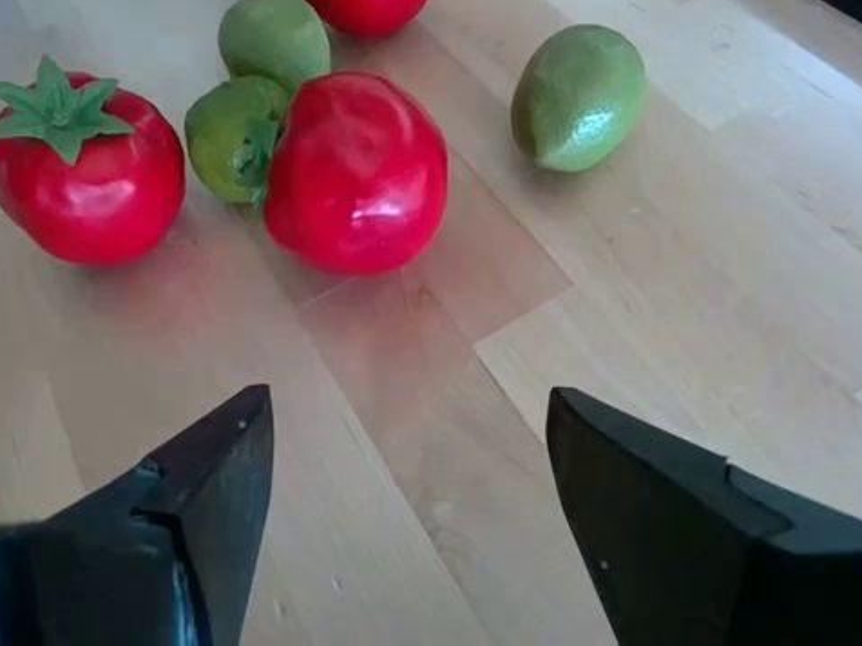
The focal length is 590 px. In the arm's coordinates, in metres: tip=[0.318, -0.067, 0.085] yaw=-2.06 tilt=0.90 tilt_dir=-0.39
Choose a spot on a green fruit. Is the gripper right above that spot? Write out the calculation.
Green fruit: at (580, 93)
Going straight down, the gripper lands at: (428, 523)
Error right in the image ≈ 0.066 m
Error up in the image ≈ 0.143 m
Image right, in the arm's axes = (cos(yaw), sin(yaw)) = (cos(-2.06), sin(-2.06)) = (-0.470, -0.883)
Image up, in the arm's axes = (-sin(yaw), cos(yaw)) = (0.883, -0.470)
Move = error right * image right + error up * image up = 0.066 * (-0.470, -0.883) + 0.143 * (0.883, -0.470) = (0.095, -0.125) m
New position = tip + move = (0.318, -0.067) + (0.095, -0.125) = (0.413, -0.192) m
Distance to move = sqrt(0.095^2 + (-0.125)^2) = 0.157 m
Lined up (within 0.02 m)? 0.157 >= 0.02, so no
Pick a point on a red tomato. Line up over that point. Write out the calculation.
Red tomato: at (357, 172)
Going straight down, the gripper lands at: (428, 523)
Error right in the image ≈ -0.015 m
Error up in the image ≈ 0.094 m
Image right, in the arm's axes = (cos(yaw), sin(yaw)) = (cos(-2.06), sin(-2.06)) = (-0.470, -0.883)
Image up, in the arm's axes = (-sin(yaw), cos(yaw)) = (0.883, -0.470)
Move = error right * image right + error up * image up = -0.015 * (-0.470, -0.883) + 0.094 * (0.883, -0.470) = (0.090, -0.031) m
New position = tip + move = (0.318, -0.067) + (0.090, -0.031) = (0.408, -0.098) m
Distance to move = sqrt(0.090^2 + (-0.031)^2) = 0.095 m
Lined up before the move (within 0.02 m)? 0.095 >= 0.02, so no
